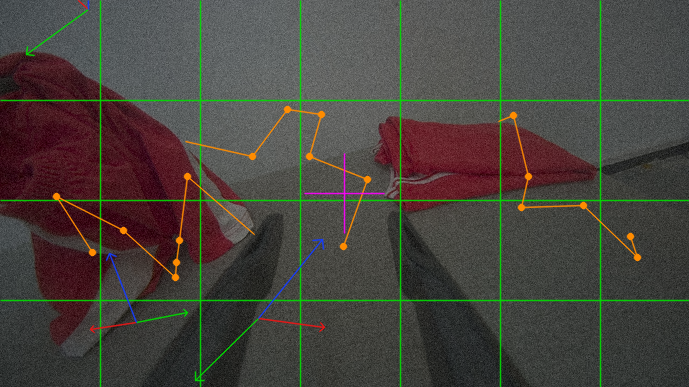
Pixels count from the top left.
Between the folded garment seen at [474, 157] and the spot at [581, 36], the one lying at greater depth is the spot at [581, 36].
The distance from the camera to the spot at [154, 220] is 22.6 cm.
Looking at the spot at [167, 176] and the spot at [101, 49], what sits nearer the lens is the spot at [167, 176].
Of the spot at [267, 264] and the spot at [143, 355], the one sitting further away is the spot at [143, 355].
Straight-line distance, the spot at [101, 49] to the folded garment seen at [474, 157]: 64.8 cm.
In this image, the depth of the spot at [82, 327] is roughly 19.0 cm.
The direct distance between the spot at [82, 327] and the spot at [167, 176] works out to 13.5 cm.
